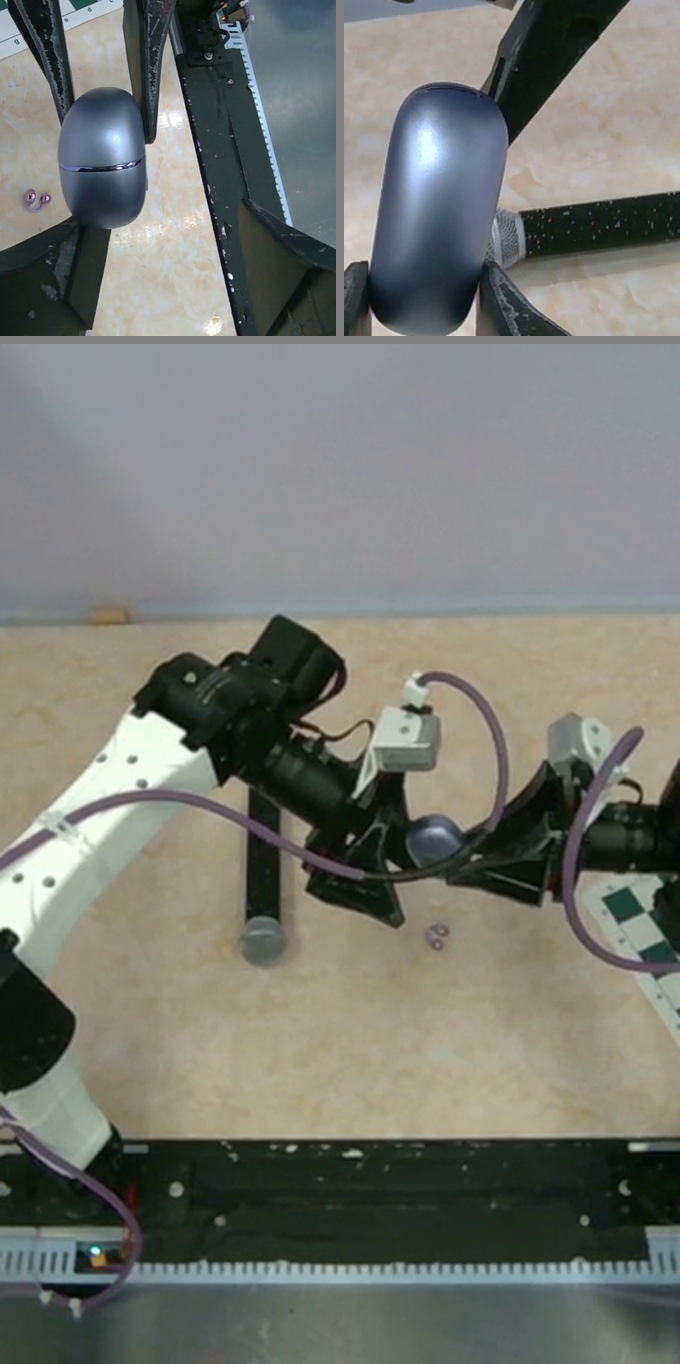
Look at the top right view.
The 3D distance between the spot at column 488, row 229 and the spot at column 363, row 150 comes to 0.459 m.
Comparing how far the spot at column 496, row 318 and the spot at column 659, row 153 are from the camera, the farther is the spot at column 659, row 153.
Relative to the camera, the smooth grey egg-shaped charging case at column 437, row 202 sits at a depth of 0.114 m.
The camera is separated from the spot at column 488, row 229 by 0.124 m.
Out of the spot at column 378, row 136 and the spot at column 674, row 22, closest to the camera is the spot at column 378, row 136.
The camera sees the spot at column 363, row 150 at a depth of 0.557 m.
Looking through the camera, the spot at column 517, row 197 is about 0.510 m away.
